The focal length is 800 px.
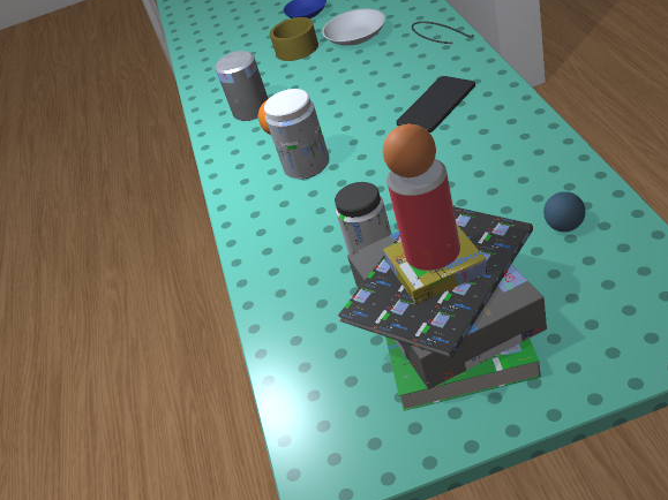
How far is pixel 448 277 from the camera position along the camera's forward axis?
3.009 feet

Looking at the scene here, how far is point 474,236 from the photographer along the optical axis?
3.238ft

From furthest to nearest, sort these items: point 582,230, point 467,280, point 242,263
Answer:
point 242,263
point 582,230
point 467,280

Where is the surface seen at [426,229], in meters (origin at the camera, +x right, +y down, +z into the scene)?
(0.102, -0.022, 0.881)

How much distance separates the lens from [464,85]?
140.6 centimetres

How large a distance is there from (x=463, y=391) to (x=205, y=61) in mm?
1070

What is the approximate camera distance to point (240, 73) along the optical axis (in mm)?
1438

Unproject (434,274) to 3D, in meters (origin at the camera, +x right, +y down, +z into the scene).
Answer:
(0.116, 0.029, 0.922)

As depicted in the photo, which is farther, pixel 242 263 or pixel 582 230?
pixel 242 263

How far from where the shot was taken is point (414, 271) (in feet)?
3.06

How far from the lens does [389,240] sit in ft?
3.40

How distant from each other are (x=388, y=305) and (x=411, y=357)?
66 mm

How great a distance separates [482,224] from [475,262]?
3.71 inches

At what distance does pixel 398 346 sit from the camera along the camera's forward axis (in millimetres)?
973

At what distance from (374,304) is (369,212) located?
180mm

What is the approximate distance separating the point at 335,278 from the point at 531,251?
27.3 centimetres

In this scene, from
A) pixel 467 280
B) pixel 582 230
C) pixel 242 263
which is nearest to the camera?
pixel 467 280

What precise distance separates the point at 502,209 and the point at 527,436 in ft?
1.27

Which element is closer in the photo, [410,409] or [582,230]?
[410,409]

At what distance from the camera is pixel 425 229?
2.891 feet

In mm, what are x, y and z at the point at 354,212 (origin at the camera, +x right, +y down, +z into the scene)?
(28, -50, 1076)

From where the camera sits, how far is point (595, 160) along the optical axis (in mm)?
1188
